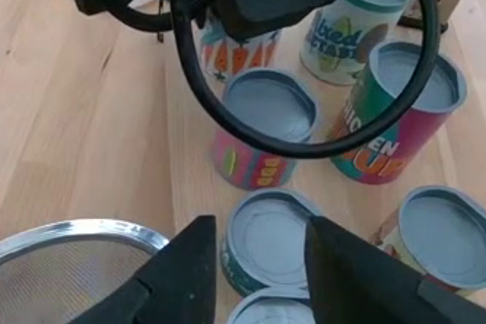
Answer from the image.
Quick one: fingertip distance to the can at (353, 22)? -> My estimate: 29.8 centimetres.
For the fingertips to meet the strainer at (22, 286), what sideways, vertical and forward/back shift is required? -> It needs 13.2 centimetres to the left, 11.9 centimetres down and 15.7 centimetres forward.
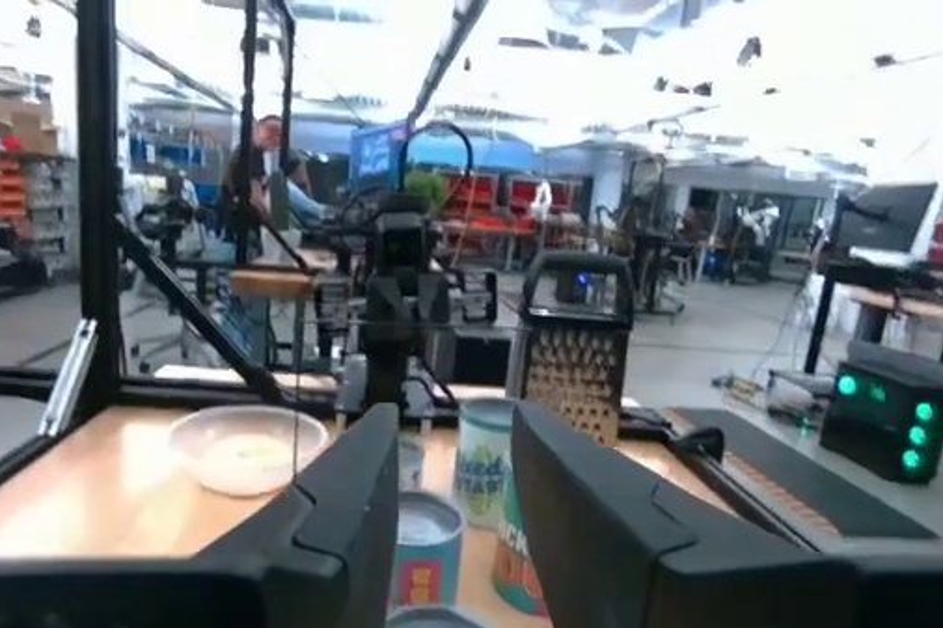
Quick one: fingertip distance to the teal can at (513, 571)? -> My estimate: 30.1 centimetres.
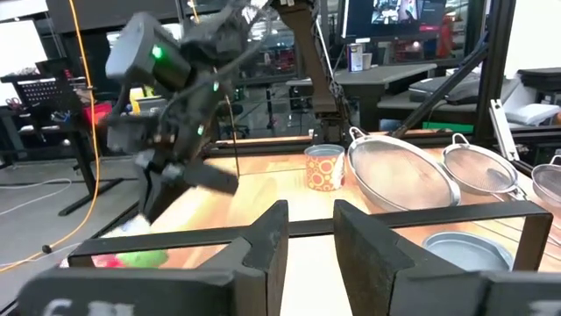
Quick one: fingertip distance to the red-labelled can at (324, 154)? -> My estimate: 34.7 centimetres.
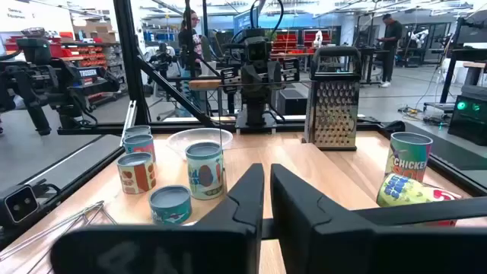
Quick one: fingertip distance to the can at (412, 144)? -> My estimate: 41.8 centimetres.
